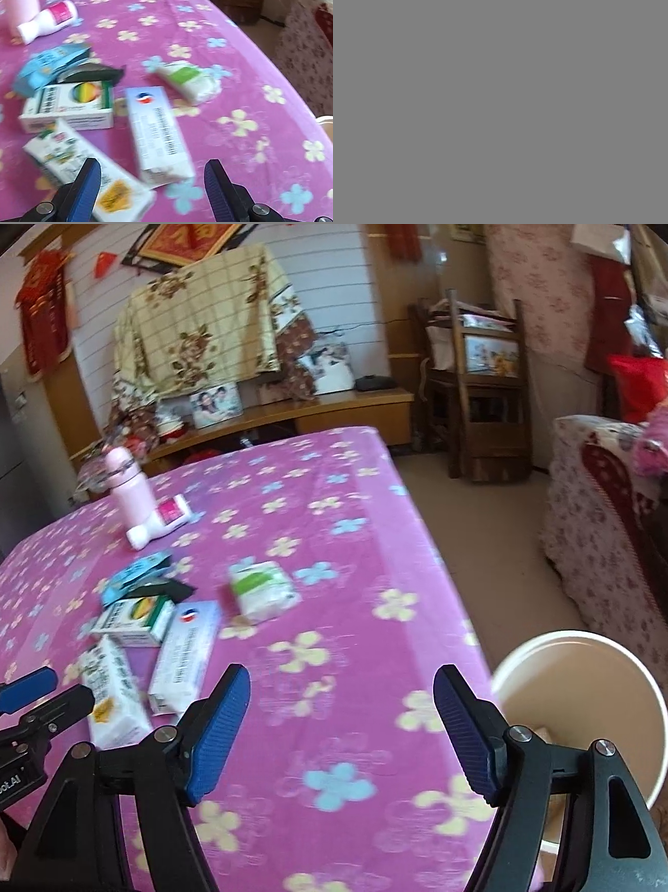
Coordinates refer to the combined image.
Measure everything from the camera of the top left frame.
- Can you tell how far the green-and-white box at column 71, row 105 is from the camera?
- 24.0 cm
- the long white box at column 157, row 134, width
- 5.0 cm
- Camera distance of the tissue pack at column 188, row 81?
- 29.2 cm
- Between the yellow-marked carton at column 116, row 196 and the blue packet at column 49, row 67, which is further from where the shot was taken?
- The blue packet
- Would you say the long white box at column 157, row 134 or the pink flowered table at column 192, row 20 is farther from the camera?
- The pink flowered table
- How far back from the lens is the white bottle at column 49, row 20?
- 36.3 cm
